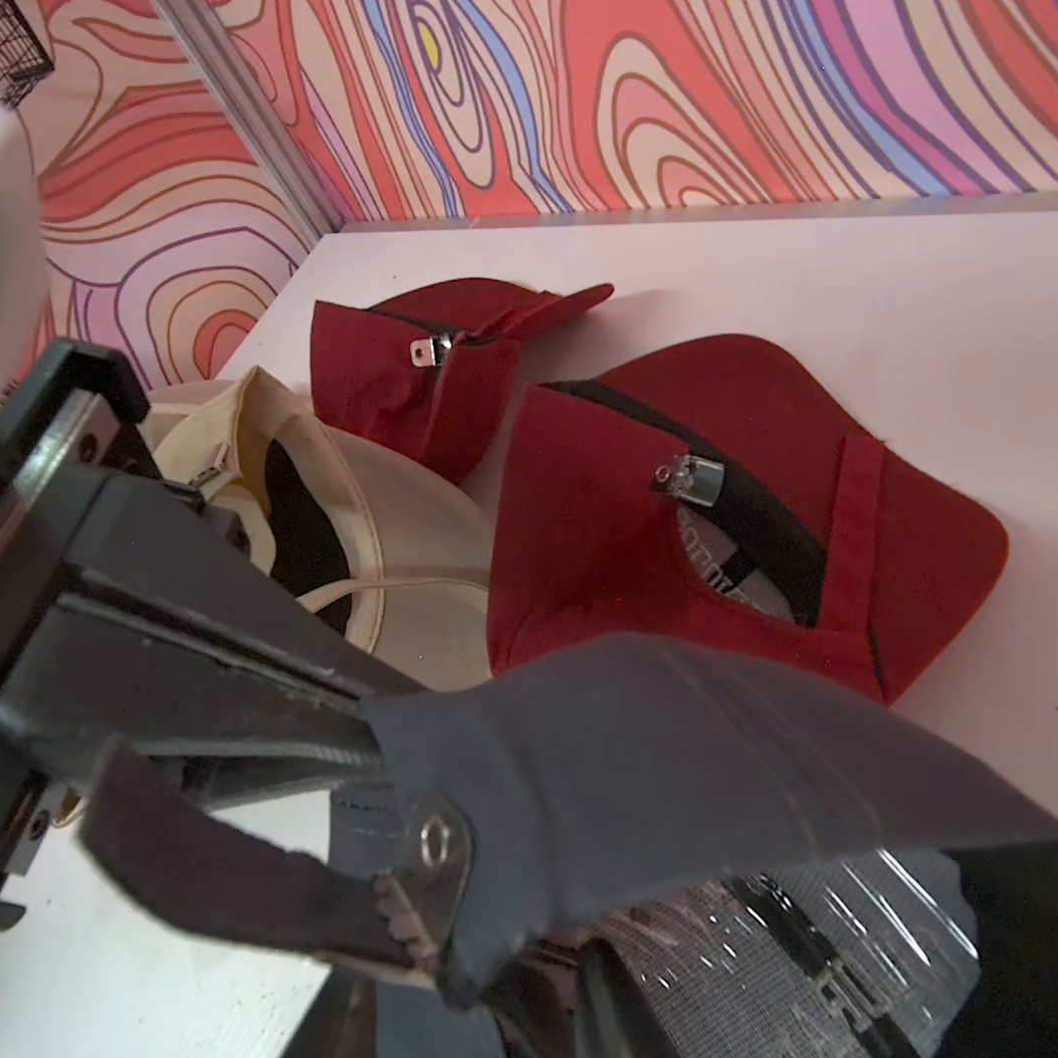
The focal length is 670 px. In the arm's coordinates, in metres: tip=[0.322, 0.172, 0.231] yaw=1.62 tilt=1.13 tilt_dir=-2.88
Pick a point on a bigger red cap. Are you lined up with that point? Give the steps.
Bigger red cap: pixel (882, 553)
Spot straight below the gripper: (485, 977)
Offset right in the image ≈ 0.112 m
Offset up in the image ≈ 0.180 m
Image right, in the arm's axes = (cos(yaw), sin(yaw)) = (cos(1.62), sin(1.62)) = (-0.049, 0.999)
Image up, in the arm's axes = (-sin(yaw), cos(yaw)) = (-0.999, -0.049)
Move = offset right · image right + offset up · image up = 0.112 · (-0.049, 0.999) + 0.180 · (-0.999, -0.049) = (-0.185, 0.103) m
Target = tip + move = (0.322, 0.172) + (-0.185, 0.103) = (0.137, 0.275) m
Length of the move = √((-0.185)² + 0.103²) = 0.212 m
Lined up (within 0.02 m)? 0.212 ≥ 0.02, so no
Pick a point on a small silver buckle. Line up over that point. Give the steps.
Small silver buckle: pixel (689, 479)
Spot straight below the gripper: (485, 977)
Offset right in the image ≈ 0.039 m
Offset up in the image ≈ 0.215 m
Image right, in the arm's axes = (cos(yaw), sin(yaw)) = (cos(1.62), sin(1.62)) = (-0.049, 0.999)
Image up, in the arm's axes = (-sin(yaw), cos(yaw)) = (-0.999, -0.049)
Move = offset right · image right + offset up · image up = 0.039 · (-0.049, 0.999) + 0.215 · (-0.999, -0.049) = (-0.217, 0.028) m
Target = tip + move = (0.322, 0.172) + (-0.217, 0.028) = (0.105, 0.200) m
Length of the move = √((-0.217)² + 0.028²) = 0.219 m
Lined up before moving (within 0.02 m)? 0.219 ≥ 0.02, so no
